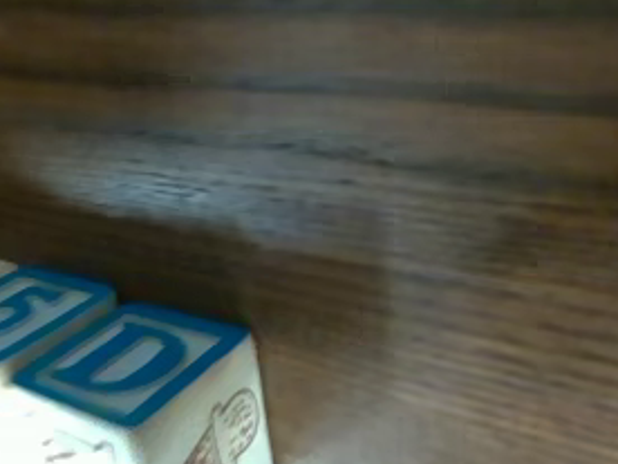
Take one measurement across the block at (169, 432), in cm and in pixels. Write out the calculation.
Real size ≈ 3.7 cm
Opposite edges: (44, 462), (262, 410)
Size in the image = √((262 − 44)² + (462 − 410)²) = 224 px
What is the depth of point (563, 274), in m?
0.09
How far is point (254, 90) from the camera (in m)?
0.11
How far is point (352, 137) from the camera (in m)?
0.10
